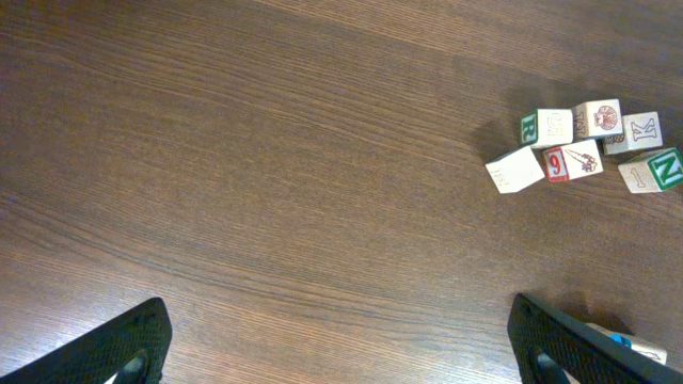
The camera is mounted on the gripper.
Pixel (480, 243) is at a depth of 32 centimetres.
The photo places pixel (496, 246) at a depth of 32 centimetres.
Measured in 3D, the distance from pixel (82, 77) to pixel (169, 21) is 10 centimetres.
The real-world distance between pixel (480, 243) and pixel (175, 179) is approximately 29 centimetres.
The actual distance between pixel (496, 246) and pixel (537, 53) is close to 19 centimetres.
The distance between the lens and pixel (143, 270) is 31 centimetres.
